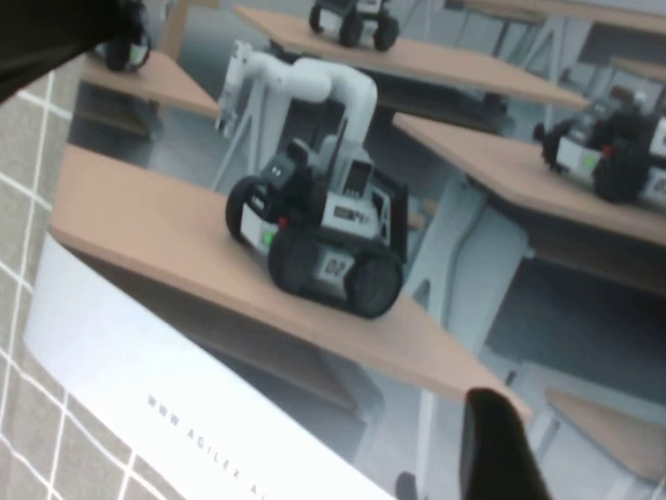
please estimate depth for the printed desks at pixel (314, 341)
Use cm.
19.0

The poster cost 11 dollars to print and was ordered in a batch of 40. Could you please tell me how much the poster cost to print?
The poster cost 11 dollars to print.

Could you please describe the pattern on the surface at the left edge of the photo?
A grid of pale lines

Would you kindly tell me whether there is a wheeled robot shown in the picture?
Yes, there is.

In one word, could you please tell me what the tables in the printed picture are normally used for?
Working

